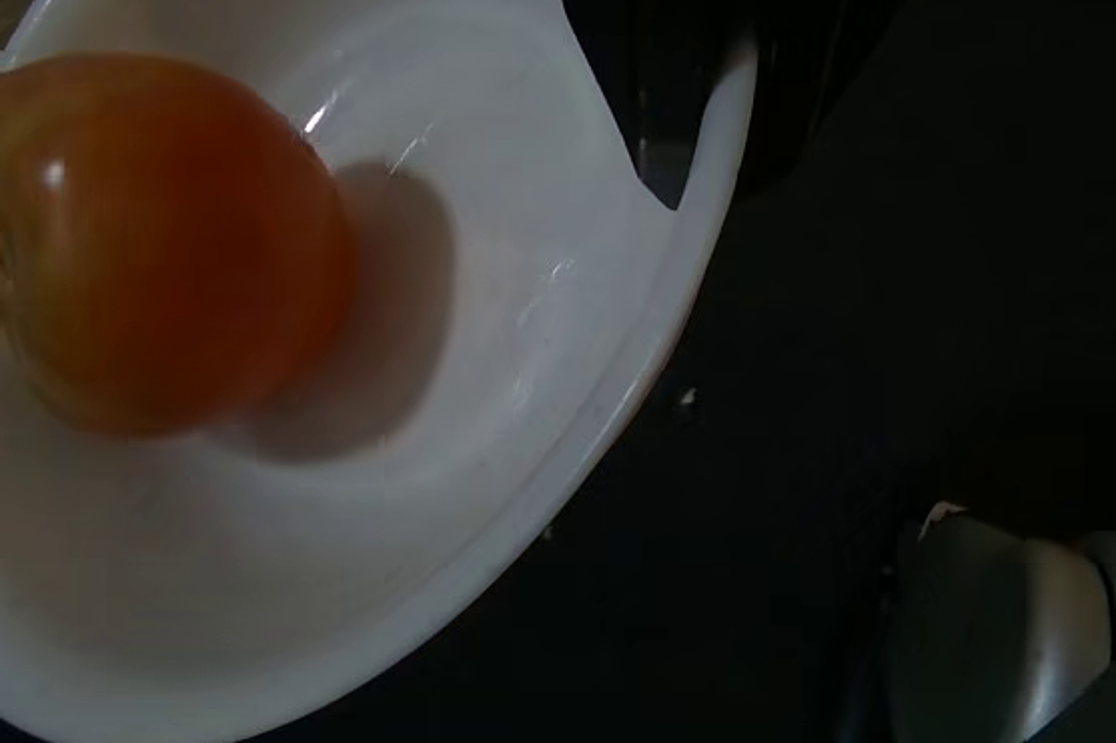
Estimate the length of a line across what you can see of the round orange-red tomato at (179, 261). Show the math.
True span ~ 5.8 cm
Endpoints: (179, 61), (179, 431)
Span in pixels = 431 - 61 = 370 px
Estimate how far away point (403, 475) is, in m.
0.13
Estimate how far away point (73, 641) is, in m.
0.11
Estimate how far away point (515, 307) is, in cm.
13.1
